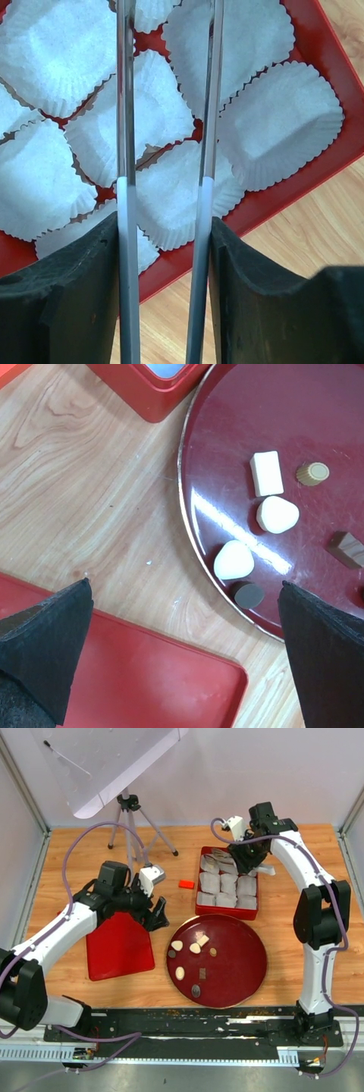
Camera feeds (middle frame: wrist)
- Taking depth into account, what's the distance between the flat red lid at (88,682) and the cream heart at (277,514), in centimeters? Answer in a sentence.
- Going straight from the flat red lid at (88,682) to the cream heart at (277,514) covers 20.5 centimeters.
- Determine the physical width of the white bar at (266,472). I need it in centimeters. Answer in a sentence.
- A gripper closing on the white bar at (266,472) needs an opening of about 2.3 centimeters.
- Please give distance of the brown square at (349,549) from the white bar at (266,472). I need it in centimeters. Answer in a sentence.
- The straight-line distance between the brown square at (349,549) and the white bar at (266,472) is 10.3 centimeters.
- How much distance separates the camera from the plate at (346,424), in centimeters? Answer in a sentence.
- The camera's distance to the plate at (346,424) comes out to 31.2 centimeters.
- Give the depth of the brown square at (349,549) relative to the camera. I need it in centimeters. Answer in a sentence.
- The distance from the camera to the brown square at (349,549) is 29.1 centimeters.
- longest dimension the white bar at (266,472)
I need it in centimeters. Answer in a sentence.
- Lengthwise, the white bar at (266,472) comes in at around 3.6 centimeters.
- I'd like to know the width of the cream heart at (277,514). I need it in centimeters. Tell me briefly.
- Measured across, the cream heart at (277,514) comes to 3.4 centimeters.
